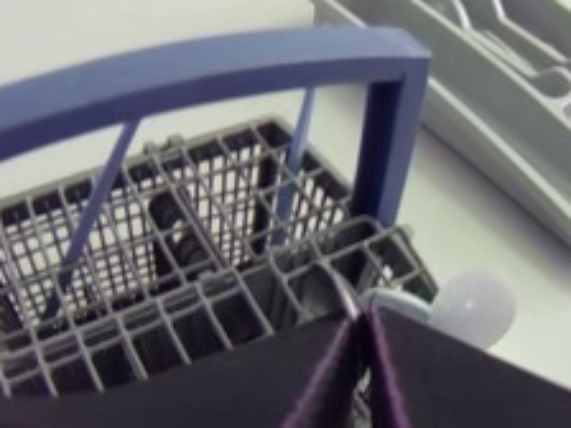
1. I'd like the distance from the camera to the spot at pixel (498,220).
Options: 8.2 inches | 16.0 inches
16.0 inches
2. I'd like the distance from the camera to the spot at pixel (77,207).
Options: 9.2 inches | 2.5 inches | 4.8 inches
9.2 inches
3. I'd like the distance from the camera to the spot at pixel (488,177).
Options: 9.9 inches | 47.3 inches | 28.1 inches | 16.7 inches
16.7 inches
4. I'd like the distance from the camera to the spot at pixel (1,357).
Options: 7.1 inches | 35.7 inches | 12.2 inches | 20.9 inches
7.1 inches
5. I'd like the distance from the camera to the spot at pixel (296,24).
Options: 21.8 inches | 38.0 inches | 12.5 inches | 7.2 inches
21.8 inches
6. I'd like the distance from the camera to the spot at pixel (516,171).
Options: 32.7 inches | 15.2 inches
15.2 inches
